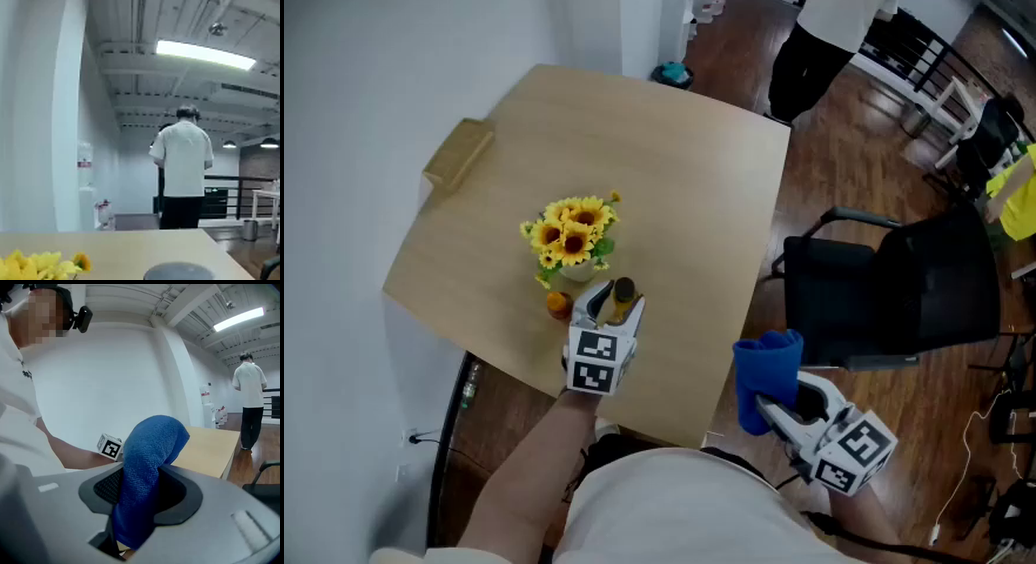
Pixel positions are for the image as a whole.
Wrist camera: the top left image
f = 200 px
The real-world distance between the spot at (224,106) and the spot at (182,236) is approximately 4.95 metres.
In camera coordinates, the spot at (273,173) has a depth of 4.93 metres.
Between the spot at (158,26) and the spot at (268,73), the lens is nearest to the spot at (158,26).
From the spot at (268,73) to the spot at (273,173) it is 2.98 metres.
